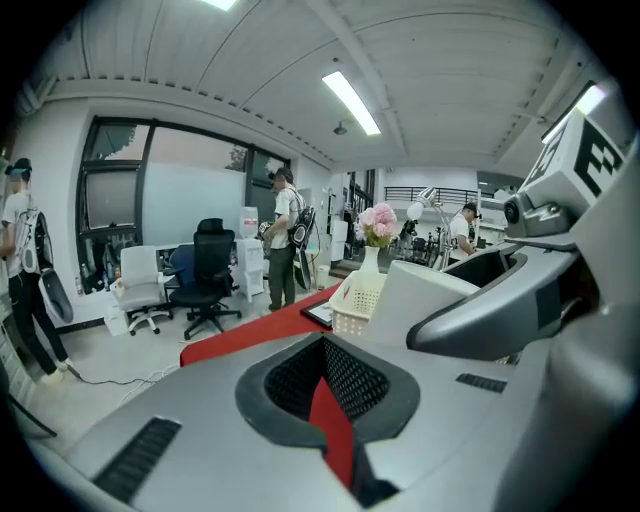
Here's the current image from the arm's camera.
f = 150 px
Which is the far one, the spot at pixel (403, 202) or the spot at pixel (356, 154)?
The spot at pixel (403, 202).

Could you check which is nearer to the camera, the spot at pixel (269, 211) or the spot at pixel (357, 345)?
The spot at pixel (357, 345).

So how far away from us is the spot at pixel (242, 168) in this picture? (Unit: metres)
Approximately 2.3 m.

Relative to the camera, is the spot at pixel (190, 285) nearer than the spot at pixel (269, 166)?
Yep.

